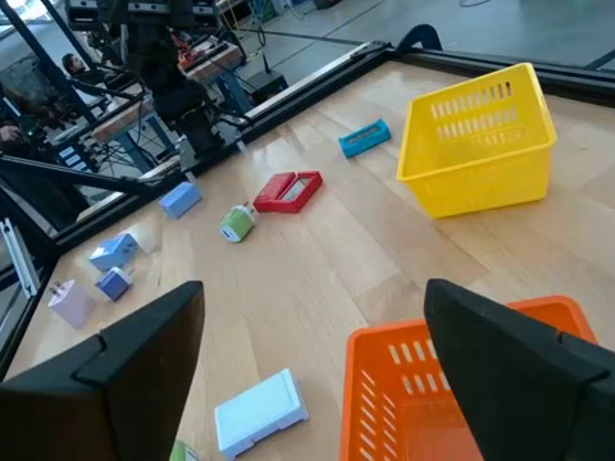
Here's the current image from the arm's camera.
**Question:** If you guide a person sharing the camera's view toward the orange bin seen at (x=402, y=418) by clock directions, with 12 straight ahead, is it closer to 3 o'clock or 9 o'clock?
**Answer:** 3 o'clock

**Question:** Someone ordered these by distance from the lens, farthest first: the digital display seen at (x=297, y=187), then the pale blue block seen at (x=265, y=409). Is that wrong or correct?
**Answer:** correct

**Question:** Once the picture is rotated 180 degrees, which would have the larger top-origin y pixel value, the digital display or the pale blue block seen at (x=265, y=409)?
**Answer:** the digital display

